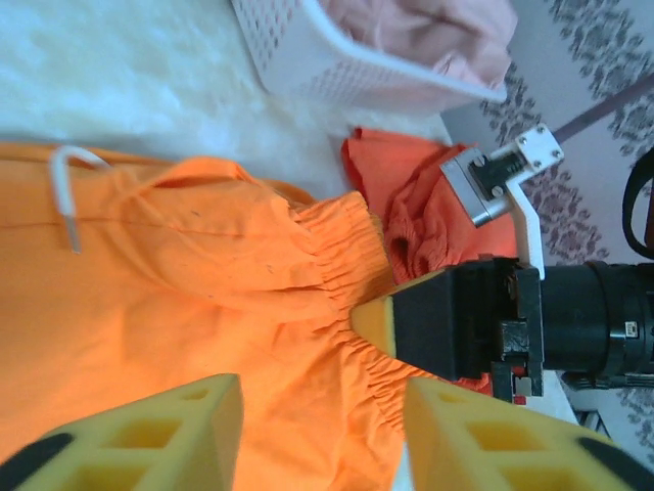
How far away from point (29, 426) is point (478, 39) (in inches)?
22.09

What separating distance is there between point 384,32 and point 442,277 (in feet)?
1.319

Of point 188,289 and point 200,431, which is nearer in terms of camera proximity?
point 200,431

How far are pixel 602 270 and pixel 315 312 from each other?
150mm

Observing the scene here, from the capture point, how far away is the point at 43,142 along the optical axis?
22.3 centimetres

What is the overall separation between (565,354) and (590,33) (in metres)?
0.522

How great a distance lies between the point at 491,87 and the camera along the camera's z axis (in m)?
0.471

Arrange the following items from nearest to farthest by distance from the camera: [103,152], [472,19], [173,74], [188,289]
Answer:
[188,289] → [103,152] → [173,74] → [472,19]

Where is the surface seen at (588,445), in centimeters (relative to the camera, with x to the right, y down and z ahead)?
(4.2, 3.1, 6.2)

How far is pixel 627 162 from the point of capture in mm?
519

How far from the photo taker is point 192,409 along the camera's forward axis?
2.88 inches

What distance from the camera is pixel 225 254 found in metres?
0.199

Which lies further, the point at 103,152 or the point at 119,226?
the point at 103,152

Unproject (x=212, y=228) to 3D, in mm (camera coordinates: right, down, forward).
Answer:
(-53, -10, 196)

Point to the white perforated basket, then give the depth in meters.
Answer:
(306, 61), 0.308 meters

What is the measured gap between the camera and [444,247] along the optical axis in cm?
37.5

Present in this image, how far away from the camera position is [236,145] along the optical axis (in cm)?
31.7

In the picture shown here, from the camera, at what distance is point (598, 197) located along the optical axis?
0.548 m
